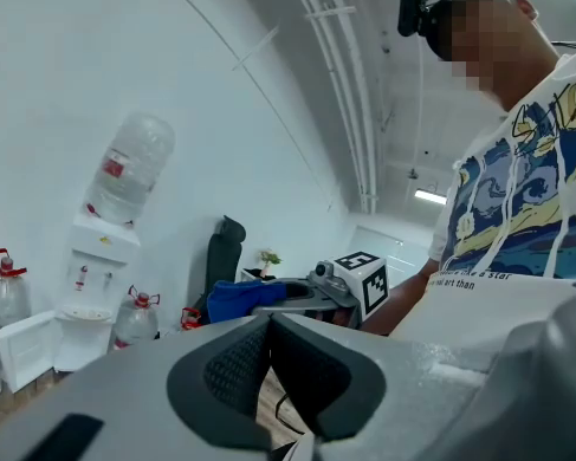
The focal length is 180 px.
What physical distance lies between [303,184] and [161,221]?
181.5cm

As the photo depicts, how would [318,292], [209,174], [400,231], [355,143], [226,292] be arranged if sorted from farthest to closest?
[400,231] > [355,143] > [209,174] > [318,292] > [226,292]

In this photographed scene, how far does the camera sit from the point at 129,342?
0.673m

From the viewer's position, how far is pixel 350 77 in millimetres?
1579

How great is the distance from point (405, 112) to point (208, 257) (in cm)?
318.8

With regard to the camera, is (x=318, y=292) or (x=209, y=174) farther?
(x=209, y=174)

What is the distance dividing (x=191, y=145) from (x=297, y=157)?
1.369 metres

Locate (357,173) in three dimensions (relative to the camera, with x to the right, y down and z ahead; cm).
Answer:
(132.8, -107.1, 319.5)

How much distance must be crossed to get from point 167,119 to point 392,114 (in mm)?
3042

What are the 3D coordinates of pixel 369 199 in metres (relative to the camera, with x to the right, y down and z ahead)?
(1.878, -0.706, 3.917)

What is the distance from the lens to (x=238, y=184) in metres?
1.447

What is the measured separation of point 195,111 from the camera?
92.7 centimetres

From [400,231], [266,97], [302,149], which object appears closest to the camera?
[266,97]

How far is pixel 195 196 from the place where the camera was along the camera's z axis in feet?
3.730

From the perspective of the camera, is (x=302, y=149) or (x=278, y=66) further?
(x=302, y=149)

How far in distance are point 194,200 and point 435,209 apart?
4.489m

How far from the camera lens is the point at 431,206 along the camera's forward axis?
342.3cm

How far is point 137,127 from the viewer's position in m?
0.526

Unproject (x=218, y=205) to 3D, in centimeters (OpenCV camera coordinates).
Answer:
(-54.5, -19.9, 132.5)

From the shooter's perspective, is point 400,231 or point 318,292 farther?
point 400,231

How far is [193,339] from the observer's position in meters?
0.070

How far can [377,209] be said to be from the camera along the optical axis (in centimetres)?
415.1

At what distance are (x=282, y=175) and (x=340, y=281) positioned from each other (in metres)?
1.844
